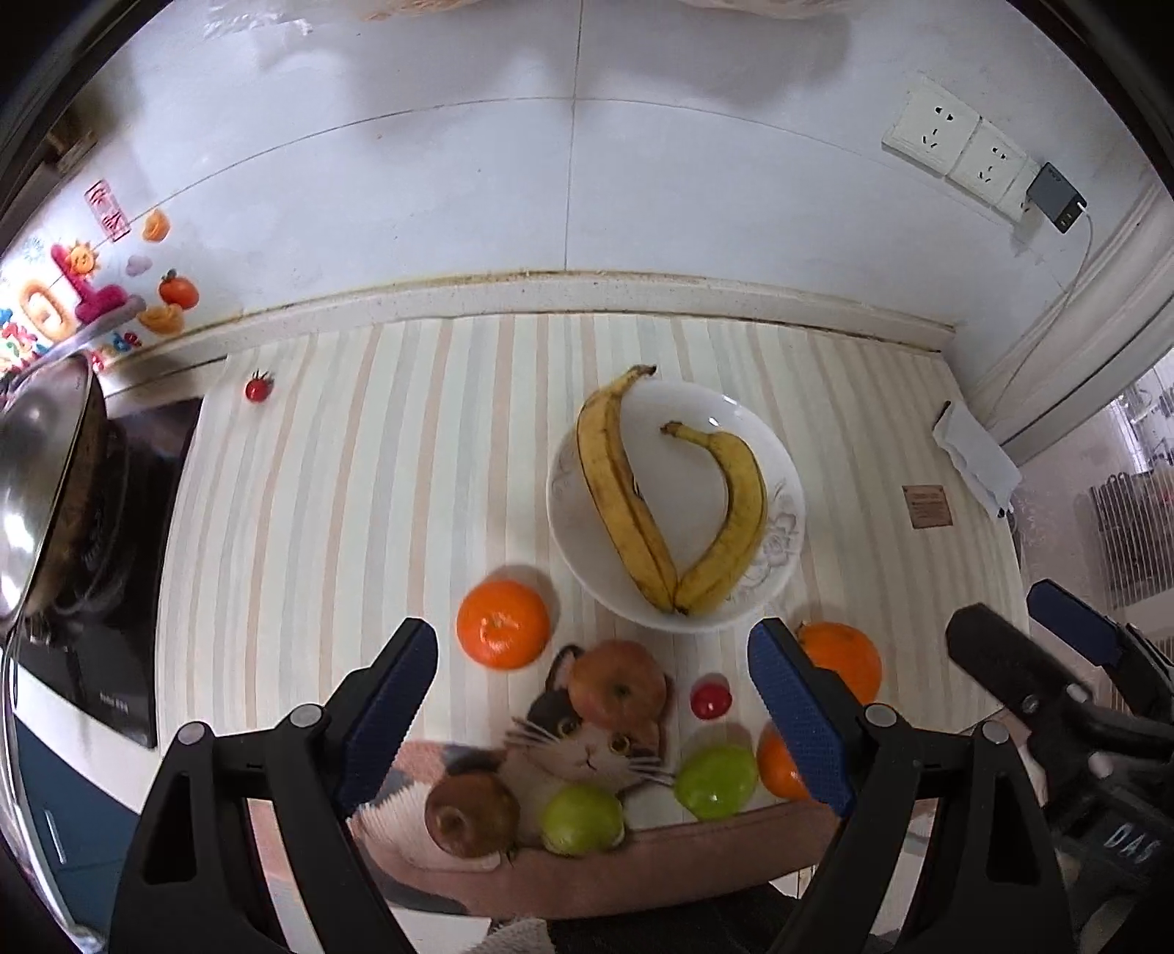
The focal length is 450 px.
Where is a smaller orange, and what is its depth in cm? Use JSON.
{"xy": [503, 624], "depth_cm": 27.7}
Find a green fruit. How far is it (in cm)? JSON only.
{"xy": [715, 783], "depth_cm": 24.8}
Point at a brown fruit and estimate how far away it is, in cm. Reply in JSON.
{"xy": [470, 813], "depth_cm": 22.2}
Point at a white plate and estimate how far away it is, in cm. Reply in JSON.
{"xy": [679, 478], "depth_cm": 37.3}
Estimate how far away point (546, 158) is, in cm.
28.4
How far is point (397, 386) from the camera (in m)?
0.40
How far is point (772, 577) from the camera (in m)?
0.33
